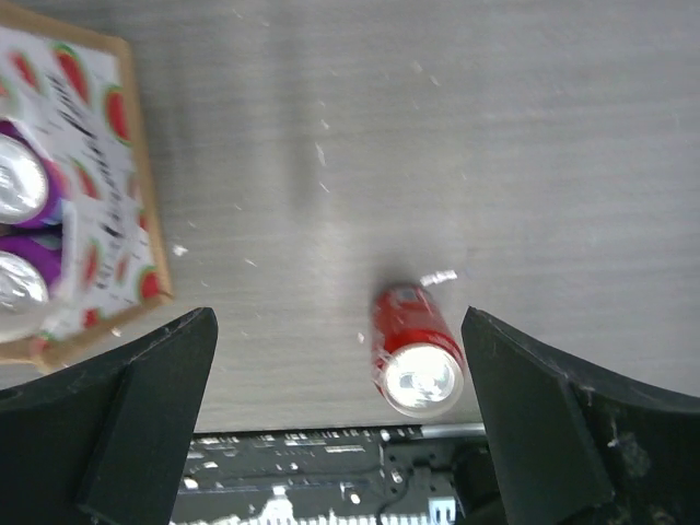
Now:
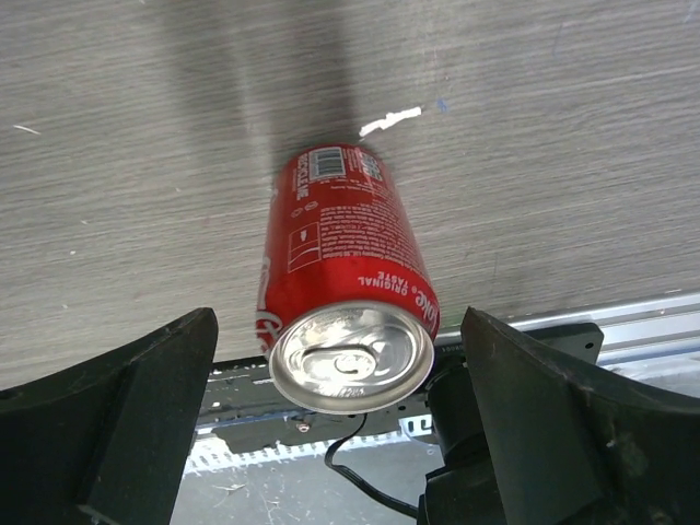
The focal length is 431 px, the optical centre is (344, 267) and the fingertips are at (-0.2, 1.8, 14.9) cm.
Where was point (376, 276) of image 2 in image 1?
[434, 335]
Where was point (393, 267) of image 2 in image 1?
[442, 334]
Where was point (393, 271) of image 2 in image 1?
[442, 336]
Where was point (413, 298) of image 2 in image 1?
[451, 349]
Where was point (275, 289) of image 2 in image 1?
[387, 342]
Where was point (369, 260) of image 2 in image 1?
[431, 330]
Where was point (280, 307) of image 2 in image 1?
[389, 348]
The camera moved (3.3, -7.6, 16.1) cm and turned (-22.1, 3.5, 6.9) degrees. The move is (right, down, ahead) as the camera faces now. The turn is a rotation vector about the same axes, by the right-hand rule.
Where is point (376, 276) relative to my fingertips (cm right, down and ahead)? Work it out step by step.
Match in image 1: (434, 335)
Lens distortion: small
Corrected for the turn = (434, 335) rotated by (22.1, -3.5, -6.9) degrees = (405, 157)
Disparity in y = 157 − 276 = -119 px
Pixels from centre = 157 − 267 = -110 px
Depth = (focal length × move down − pixels from centre × move ahead) ÷ disparity = (431 × (-7.6) − (-110) × 16.1) ÷ (-119) = (-3275.6 − (-1771)) ÷ (-119) = -1504.6 ÷ (-119) = 12.6 cm
Right of the camera = (x − centre x) × depth ÷ focal length = (376 − 344) × 12.6 ÷ 431 = 0.9 cm
Down from the camera = (y − centre y) × depth ÷ focal length = (276 − 267) × 12.6 ÷ 431 = 0.3 cm
Offset = (right, down, depth) − fingertips = (0.9, 0.3, 12.6) − (-0.2, 1.8, 14.9) = (1.1, -1.5, -2.3) cm
Between the fingers? no
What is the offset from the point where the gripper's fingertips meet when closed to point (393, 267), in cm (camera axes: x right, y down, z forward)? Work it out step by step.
Match in image 1: (442, 334)
Lens distortion: small
Corrected for the turn = (442, 334) rotated by (22.1, -3.5, -6.9) degrees = (413, 155)
Disparity in y = 155 − 267 = -112 px
Pixels from centre = 155 − 267 = -112 px
Depth = (focal length × move down − pixels from centre × move ahead) ÷ disparity = (431 × (-7.6) − (-112) × 16.1) ÷ (-112) = (-3275.6 − (-1803.2)) ÷ (-112) = -1472.4 ÷ (-112) = 13.1 cm
Right of the camera = (x − centre x) × depth ÷ focal length = (393 − 344) × 13.1 ÷ 431 = 1.5 cm
Down from the camera = (y − centre y) × depth ÷ focal length = (267 − 267) × 13.1 ÷ 431 = 0.0 cm
Offset = (right, down, depth) − fingertips = (1.5, 0.0, 13.1) − (-0.2, 1.8, 14.9) = (1.7, -1.8, -1.8) cm
Between the fingers? no
